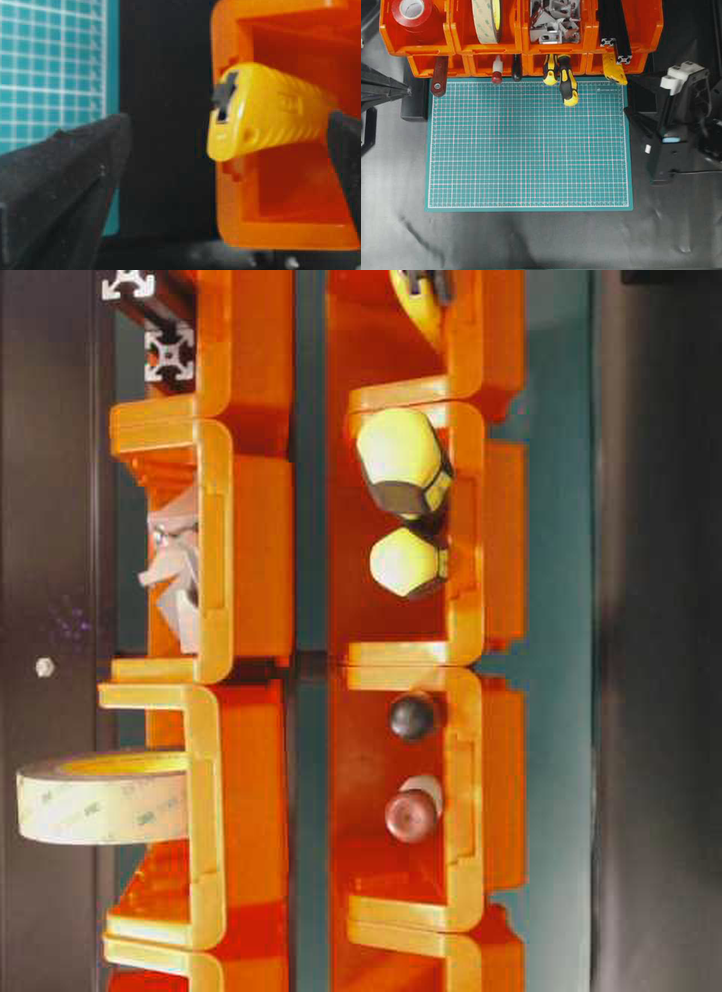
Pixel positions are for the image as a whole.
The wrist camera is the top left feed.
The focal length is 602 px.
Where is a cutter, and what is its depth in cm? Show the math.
Pixel: (270, 119)
Edges: (255, 62), (276, 146)
Size in pixels = √((276 − 255)² + (146 − 62)²) = 87 px
Real size ≈ 3.7 cm
Depth = focal length × real size / size in pixels = 602 × 3.7 / 87 = 25.6 cm
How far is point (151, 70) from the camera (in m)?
0.397
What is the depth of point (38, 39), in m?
0.346
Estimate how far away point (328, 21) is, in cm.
25.8
